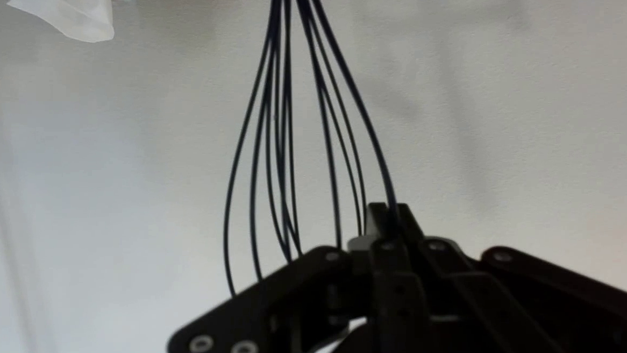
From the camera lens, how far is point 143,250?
69.8 cm

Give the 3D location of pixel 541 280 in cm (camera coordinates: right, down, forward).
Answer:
(6.3, 2.9, 10.7)

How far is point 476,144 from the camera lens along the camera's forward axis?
74.7 cm

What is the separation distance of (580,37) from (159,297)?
0.916 metres

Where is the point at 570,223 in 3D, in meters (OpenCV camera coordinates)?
(0.504, 0.091, 0.764)

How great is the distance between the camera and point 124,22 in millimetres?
674

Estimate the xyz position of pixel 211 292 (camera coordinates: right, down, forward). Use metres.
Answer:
(-0.184, 0.210, 0.711)

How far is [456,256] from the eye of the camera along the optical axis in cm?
12.2

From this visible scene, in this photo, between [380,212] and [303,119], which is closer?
[380,212]

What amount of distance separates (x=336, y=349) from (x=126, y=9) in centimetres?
73.8

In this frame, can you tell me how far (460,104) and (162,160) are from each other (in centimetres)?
55.3

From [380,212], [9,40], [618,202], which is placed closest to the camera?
[380,212]

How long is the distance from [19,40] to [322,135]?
0.528 meters

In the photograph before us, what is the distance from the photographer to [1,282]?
2.261ft

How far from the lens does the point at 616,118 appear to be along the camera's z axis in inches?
29.79

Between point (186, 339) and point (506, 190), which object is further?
point (506, 190)

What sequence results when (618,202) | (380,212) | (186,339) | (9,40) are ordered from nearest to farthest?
1. (186,339)
2. (380,212)
3. (9,40)
4. (618,202)

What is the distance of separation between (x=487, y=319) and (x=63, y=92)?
30.15 inches

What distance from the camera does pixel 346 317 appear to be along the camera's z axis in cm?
12.3

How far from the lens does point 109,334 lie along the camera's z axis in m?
0.703

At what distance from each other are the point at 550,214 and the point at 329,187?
437mm

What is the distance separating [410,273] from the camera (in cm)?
10.5
